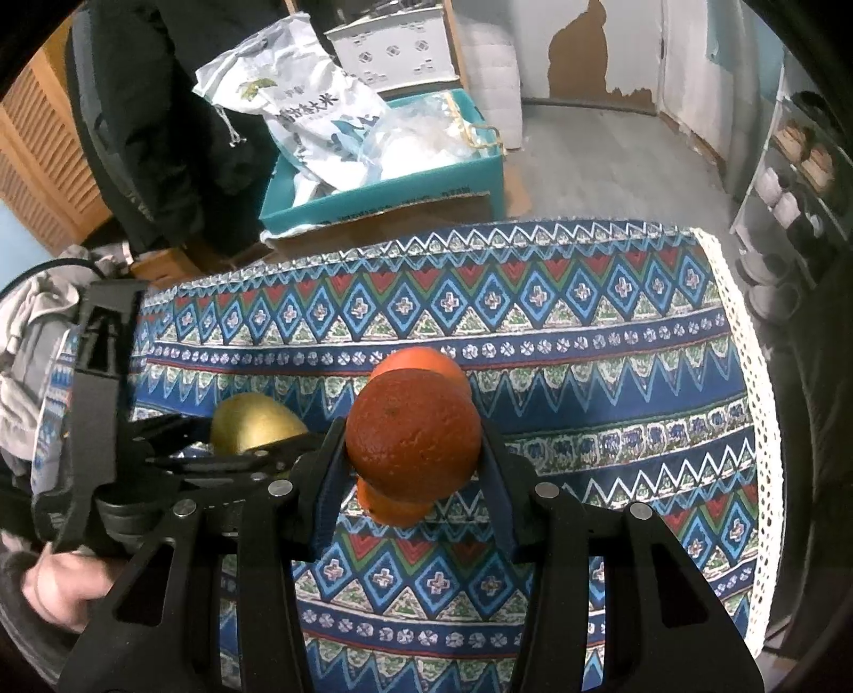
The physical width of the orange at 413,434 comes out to 4.2cm.
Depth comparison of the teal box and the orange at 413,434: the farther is the teal box.
